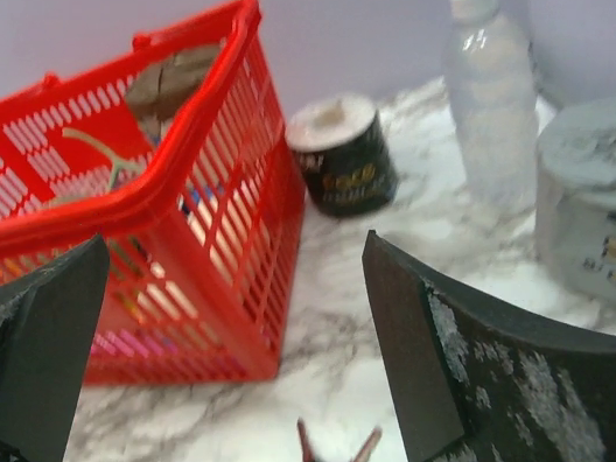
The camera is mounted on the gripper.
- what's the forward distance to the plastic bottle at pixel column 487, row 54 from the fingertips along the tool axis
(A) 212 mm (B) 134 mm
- (A) 212 mm
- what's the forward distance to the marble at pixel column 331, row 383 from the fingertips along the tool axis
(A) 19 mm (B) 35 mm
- (B) 35 mm
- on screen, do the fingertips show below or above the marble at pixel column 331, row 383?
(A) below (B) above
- (B) above
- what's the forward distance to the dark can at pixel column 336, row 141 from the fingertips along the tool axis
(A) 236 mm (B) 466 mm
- (A) 236 mm
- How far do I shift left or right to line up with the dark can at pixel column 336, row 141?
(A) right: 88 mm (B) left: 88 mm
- (A) right: 88 mm
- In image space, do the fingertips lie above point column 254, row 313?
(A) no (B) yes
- (B) yes
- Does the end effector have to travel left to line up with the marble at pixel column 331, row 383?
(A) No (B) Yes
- (A) No
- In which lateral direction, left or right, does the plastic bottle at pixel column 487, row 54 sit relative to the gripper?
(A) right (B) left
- (A) right
